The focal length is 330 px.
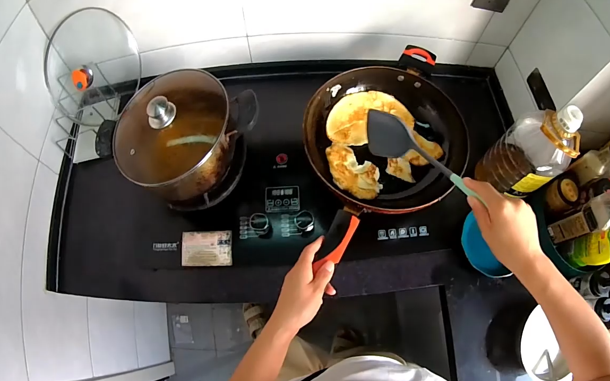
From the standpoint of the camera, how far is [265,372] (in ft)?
1.22

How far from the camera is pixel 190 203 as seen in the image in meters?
0.69

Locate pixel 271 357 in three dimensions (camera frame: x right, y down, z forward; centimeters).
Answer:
(-5.3, 20.8, 37.5)

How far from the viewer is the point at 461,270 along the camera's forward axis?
0.64m

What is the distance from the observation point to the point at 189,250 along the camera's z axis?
0.70 m

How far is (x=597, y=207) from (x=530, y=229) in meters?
0.35

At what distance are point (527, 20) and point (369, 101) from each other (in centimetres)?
48.6

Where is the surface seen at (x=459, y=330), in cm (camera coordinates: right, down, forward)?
(31.9, 31.1, 60.3)

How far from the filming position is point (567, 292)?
27.7 cm

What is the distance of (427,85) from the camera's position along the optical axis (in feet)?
2.11

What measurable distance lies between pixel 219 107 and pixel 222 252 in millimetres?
300

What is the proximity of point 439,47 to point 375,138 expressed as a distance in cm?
40.4

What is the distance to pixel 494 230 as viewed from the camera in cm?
34.2

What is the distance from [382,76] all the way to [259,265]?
0.49 meters

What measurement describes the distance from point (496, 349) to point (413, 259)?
33.0 cm

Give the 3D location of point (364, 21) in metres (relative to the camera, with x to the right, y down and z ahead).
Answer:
(0.124, -0.414, 0.713)

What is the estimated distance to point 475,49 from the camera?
2.498 feet

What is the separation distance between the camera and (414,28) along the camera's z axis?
70.8 cm
